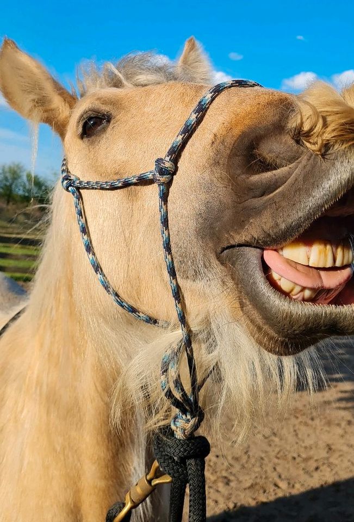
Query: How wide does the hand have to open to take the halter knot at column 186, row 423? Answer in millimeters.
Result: 32 mm
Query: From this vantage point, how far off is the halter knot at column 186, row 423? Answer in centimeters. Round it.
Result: 73 cm
